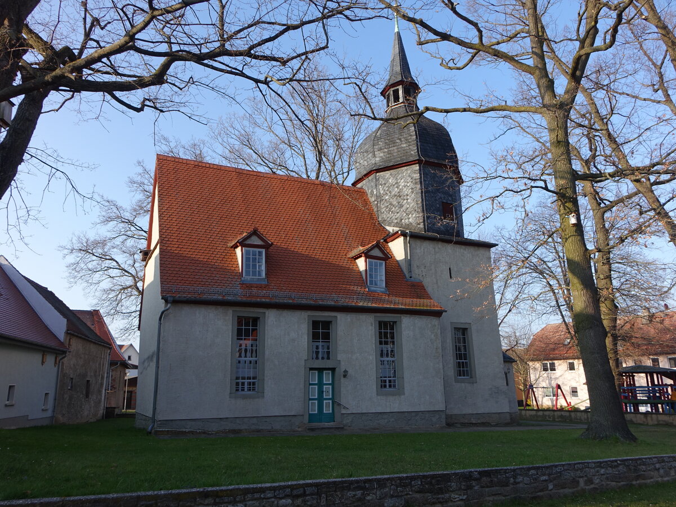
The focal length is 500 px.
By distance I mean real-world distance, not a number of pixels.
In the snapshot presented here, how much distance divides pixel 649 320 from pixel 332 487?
15517 mm

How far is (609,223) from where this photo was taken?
13.3m

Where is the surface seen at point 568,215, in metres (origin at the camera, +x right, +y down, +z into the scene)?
(5.88, -0.97, 12.84)

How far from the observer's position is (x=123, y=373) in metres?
33.3

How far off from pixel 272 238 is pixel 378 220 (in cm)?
513

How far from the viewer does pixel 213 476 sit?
6609 mm

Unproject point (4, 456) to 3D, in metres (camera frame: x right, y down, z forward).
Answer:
(-5.21, 3.16, 7.84)

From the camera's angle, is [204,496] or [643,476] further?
[643,476]

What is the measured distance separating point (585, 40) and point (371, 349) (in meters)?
10.7

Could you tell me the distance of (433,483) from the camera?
258 inches

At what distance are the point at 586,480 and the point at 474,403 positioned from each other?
408 inches

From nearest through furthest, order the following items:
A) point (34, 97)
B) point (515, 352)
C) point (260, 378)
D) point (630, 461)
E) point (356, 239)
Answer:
point (34, 97) < point (630, 461) < point (260, 378) < point (356, 239) < point (515, 352)

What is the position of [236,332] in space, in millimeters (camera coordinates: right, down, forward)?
(-2955, 2297, 14680)

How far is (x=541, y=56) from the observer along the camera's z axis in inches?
551

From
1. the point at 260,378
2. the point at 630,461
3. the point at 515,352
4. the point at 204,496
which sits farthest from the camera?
the point at 515,352

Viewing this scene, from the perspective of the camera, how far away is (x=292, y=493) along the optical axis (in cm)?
566

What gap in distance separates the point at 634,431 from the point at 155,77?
17129 millimetres

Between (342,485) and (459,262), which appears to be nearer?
(342,485)

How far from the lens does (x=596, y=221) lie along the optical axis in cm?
1911

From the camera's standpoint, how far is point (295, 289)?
15641mm

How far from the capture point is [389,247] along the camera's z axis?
1925 centimetres

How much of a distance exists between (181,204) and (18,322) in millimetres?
6688

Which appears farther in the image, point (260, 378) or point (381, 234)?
point (381, 234)
